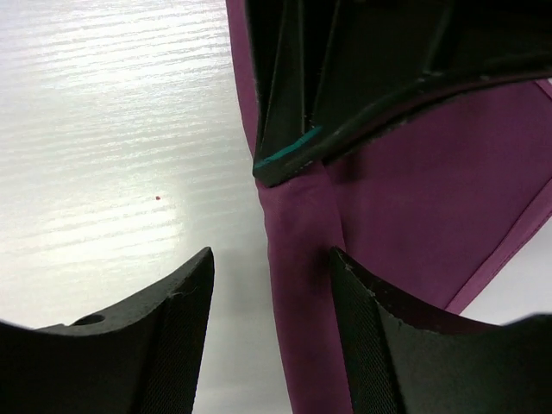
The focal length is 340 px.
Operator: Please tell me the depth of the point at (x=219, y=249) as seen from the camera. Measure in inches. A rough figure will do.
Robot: 7 in
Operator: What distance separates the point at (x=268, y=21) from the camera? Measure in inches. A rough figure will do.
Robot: 4 in
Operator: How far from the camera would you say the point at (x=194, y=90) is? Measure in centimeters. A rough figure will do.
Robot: 16 cm
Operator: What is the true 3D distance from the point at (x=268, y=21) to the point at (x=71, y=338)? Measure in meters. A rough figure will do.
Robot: 0.11 m
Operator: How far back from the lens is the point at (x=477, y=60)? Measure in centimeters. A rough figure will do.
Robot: 6 cm
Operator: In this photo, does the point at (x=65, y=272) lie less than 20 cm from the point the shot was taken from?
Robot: yes
